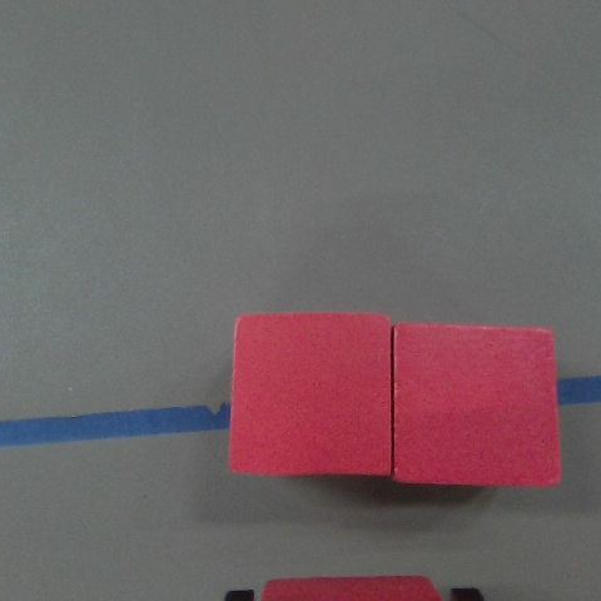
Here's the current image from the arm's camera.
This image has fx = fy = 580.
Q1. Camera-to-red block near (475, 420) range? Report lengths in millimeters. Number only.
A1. 179

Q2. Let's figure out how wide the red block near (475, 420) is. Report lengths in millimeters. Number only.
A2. 50

